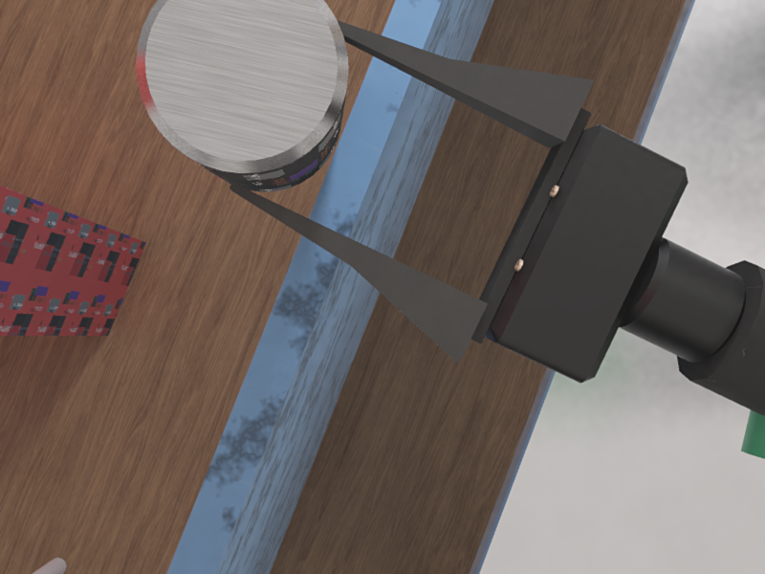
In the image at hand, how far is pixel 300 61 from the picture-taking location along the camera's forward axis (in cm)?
28.1

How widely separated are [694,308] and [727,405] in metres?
0.37

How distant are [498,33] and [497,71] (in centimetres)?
110.1

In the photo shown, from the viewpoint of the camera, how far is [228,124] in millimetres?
280

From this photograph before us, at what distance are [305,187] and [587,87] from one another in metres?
1.05

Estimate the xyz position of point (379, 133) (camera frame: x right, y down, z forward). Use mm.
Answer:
(-2, -71, 371)

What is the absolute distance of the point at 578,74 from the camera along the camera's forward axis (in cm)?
136.4

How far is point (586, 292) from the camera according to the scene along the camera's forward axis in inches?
13.19

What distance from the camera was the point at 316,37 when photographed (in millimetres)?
281

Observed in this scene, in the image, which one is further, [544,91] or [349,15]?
[349,15]

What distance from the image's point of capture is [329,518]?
4.334ft

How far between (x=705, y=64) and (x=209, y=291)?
2.928 ft

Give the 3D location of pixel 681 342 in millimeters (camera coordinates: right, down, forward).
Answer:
(126, 24, 340)

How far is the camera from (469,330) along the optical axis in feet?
1.10

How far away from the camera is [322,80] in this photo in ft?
0.92

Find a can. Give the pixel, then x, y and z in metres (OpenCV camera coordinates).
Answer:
(246, 85), at (-0.047, -0.070, 0.280)

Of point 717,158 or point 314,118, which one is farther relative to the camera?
point 717,158

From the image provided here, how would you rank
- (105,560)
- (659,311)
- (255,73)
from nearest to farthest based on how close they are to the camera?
(255,73)
(659,311)
(105,560)
